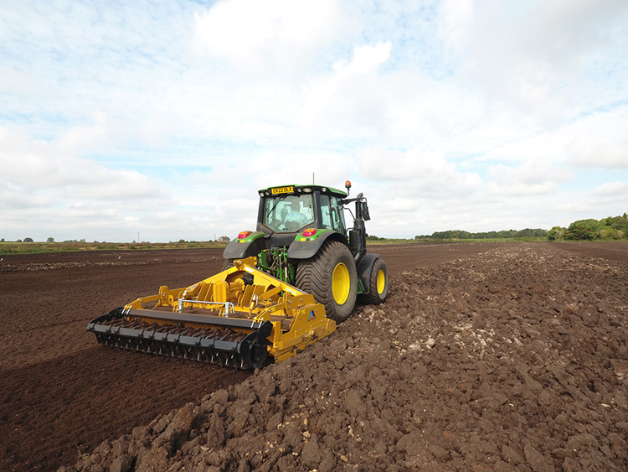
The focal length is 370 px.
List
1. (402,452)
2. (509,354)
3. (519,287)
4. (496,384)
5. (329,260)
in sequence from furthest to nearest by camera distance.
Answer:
(519,287), (329,260), (509,354), (496,384), (402,452)

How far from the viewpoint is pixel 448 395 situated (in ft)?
11.6

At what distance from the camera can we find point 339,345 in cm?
481

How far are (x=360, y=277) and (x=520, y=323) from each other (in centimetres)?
276

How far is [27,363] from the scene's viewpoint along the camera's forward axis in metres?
4.92

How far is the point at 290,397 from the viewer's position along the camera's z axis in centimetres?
352

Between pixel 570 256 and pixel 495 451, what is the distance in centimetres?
2743

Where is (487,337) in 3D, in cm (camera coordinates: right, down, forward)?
(247, 145, 525)

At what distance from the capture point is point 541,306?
693 centimetres

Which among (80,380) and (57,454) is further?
(80,380)

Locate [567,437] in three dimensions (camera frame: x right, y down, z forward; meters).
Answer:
(1.95, 1.55, 2.83)

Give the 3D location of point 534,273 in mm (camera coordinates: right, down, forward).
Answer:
(7532, 1300, 12556)

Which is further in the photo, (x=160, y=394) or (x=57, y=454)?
(x=160, y=394)

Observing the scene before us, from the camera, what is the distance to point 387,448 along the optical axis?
2.77 m

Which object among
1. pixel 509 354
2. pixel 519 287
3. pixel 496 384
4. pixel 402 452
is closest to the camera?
pixel 402 452

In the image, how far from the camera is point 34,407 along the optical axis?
3656mm

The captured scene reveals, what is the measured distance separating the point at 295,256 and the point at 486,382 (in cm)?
287

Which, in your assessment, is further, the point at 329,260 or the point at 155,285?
the point at 155,285

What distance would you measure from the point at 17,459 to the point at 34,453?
107 mm

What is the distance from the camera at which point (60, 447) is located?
2992mm

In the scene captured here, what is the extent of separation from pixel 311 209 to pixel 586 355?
14.2 feet

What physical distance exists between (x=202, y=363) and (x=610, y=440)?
163 inches

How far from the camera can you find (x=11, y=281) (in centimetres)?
1327
